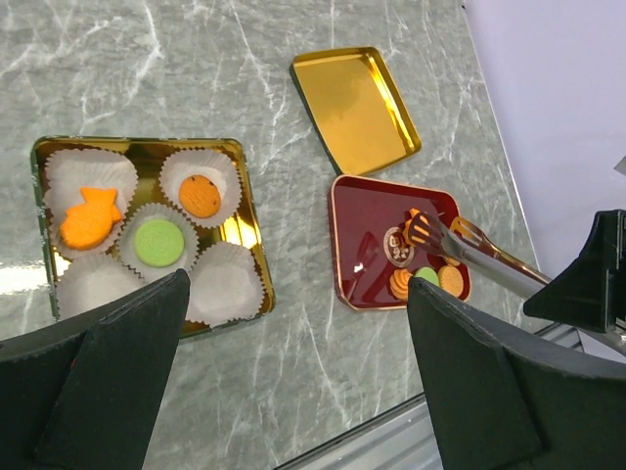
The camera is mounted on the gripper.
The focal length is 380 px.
Operator: Should you shift left or right to be lined up with the tin at (237, 230)?
Robot: left
Operator: How far is the tin at (237, 230) in front of your fingers, counting only the direction they point? Give it in inches.
Robot: around 6 inches
